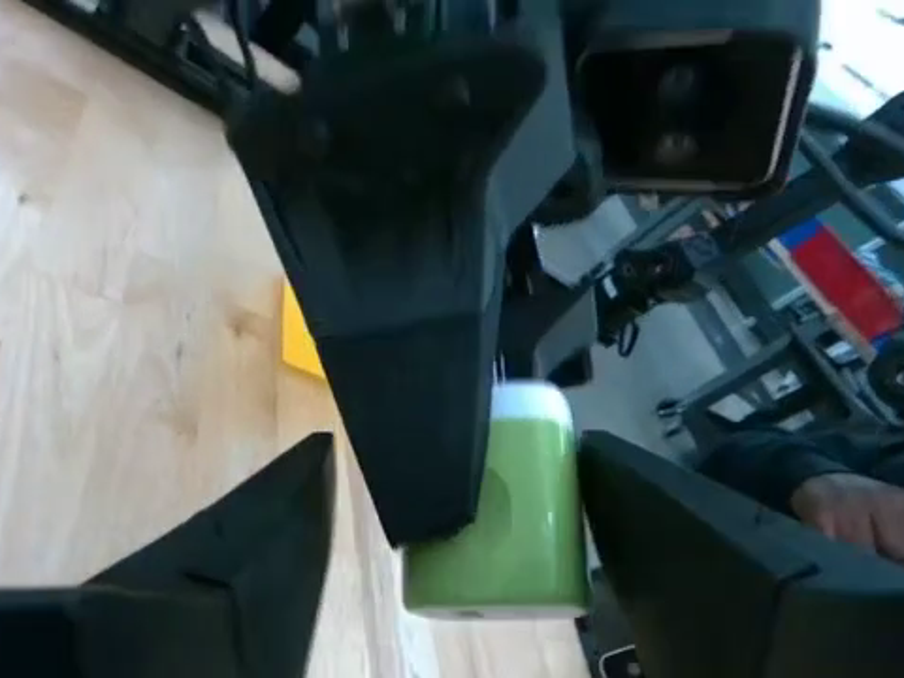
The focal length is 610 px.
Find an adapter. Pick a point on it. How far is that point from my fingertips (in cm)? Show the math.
Where the fingertips would meet: at (455, 451), depth ≈ 11.0 cm
Adapter: at (516, 500), depth ≈ 9.3 cm
Ahead = object depth − fingertip depth = 9.3 − 11.0 = -1.7 cm
Right of the fingertips ≈ 0.8 cm
Down from the fingertips ≈ 0.5 cm
Total distance = √(ahead² + right² + down²) = √((-1.7)² + 0.8² + 0.5²) = 1.9 cm
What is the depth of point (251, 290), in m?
0.389
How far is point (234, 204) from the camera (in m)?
0.431
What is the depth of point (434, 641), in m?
0.325
